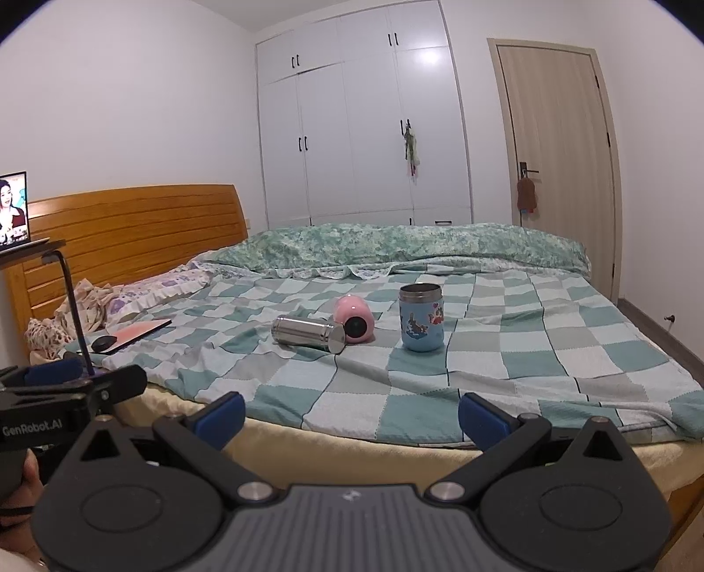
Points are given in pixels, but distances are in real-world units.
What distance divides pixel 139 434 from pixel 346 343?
0.60 meters

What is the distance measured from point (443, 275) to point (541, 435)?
1.13 m

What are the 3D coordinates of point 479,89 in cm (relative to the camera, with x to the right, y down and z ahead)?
(92.4, -166.4, 184.3)

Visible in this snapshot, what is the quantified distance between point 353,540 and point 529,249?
1304 millimetres

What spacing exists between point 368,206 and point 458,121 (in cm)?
97.0

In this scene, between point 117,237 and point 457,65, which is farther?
point 457,65

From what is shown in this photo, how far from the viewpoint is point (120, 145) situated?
1352mm

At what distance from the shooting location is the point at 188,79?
1.69 metres

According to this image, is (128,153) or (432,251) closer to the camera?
(432,251)

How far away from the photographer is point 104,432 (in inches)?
2.68

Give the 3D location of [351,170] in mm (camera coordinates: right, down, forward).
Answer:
(-15, -1147, 2392)

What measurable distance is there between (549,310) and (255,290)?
98.3 cm

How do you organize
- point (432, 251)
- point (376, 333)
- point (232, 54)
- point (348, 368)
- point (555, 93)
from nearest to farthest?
point (348, 368), point (376, 333), point (432, 251), point (555, 93), point (232, 54)

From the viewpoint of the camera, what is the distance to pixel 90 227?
3.940 ft

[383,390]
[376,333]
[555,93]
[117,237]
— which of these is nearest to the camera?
[383,390]

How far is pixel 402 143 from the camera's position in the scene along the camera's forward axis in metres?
2.19

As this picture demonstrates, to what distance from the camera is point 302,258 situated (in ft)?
4.76

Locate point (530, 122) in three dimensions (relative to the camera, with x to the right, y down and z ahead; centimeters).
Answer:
(127.8, -140.3, 180.3)

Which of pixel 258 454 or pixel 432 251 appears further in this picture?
pixel 432 251

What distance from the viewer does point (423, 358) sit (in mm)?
563

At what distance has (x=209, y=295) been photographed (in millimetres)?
1210

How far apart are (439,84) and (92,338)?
258.0 cm

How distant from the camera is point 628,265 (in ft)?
5.85
